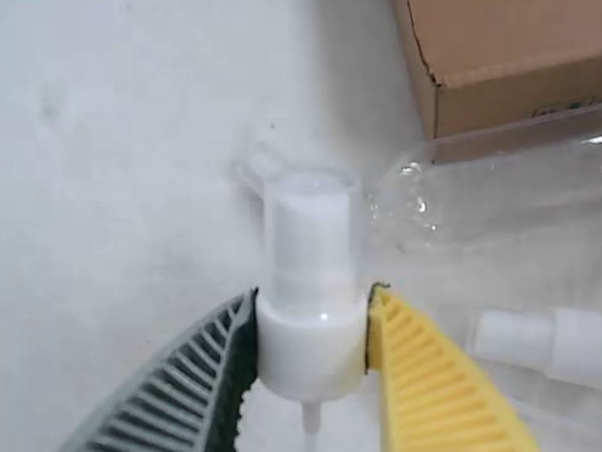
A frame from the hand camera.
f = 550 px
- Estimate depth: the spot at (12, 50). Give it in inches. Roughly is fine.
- Roughly 10in
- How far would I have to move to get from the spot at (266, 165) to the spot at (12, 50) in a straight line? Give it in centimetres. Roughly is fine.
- Roughly 14cm
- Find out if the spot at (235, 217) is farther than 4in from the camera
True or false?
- True
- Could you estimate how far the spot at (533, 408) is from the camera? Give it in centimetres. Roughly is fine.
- Roughly 17cm
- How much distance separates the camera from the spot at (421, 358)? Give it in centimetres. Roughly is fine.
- Roughly 11cm
